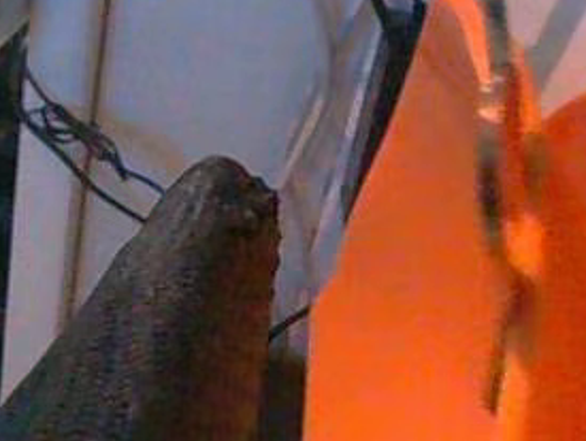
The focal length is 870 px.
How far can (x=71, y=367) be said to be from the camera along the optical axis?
7.2 cm

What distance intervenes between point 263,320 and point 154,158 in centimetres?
50.7

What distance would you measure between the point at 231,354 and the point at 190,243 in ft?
0.036

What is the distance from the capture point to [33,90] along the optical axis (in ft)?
1.813

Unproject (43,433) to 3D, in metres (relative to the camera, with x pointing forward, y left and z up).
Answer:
(0.068, 0.018, -0.015)

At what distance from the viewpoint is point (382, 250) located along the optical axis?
12.12 inches

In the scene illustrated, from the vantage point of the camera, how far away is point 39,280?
634 mm

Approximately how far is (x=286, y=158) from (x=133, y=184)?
10.4 centimetres

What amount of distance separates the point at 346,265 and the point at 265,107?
10.51 inches

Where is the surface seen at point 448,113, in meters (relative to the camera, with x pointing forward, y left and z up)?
(0.256, -0.046, 0.031)

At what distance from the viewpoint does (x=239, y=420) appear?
8.6 cm

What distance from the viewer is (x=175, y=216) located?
0.090 m

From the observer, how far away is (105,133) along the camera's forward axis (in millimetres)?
583

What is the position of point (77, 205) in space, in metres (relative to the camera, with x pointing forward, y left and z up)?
(0.604, 0.142, 0.010)

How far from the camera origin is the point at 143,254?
0.277 feet

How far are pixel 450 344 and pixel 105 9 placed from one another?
1.108ft

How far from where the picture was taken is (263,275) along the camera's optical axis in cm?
9.6
